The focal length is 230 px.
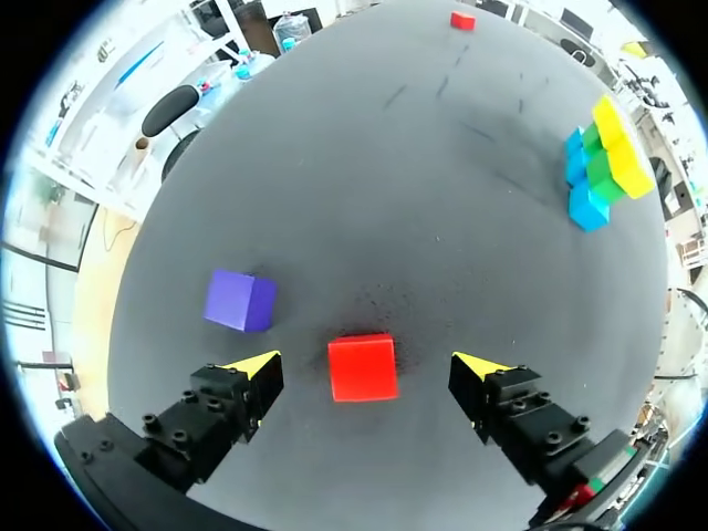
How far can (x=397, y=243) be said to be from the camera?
142mm

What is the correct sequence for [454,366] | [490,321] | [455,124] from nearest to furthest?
[454,366], [490,321], [455,124]

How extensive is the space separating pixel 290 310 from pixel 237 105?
227 mm

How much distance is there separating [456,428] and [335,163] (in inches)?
7.91

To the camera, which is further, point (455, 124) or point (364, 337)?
point (455, 124)

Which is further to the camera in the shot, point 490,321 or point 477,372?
point 490,321

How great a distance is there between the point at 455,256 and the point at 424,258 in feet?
0.067

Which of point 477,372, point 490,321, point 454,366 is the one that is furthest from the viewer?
point 490,321

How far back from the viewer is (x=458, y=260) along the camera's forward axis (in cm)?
13.8

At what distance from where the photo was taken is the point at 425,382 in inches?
4.95

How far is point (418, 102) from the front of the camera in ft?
0.535

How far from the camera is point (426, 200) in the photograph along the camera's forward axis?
5.73 inches

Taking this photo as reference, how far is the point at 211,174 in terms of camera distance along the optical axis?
160 millimetres

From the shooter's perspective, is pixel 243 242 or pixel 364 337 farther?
pixel 243 242

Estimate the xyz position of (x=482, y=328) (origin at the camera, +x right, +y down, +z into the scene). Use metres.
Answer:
(0.074, 0.036, 0.129)

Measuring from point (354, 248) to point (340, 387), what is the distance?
81mm

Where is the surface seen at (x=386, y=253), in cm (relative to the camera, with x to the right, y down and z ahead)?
(1.3, -1.0, 14.1)

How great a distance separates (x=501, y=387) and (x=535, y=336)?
3.94 inches

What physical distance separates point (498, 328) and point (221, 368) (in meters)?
0.152

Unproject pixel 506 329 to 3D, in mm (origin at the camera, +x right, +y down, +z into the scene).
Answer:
(92, 38, 128)

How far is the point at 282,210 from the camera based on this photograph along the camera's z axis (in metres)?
0.149

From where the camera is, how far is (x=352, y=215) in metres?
0.146

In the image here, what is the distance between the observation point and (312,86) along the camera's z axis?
0.570 feet
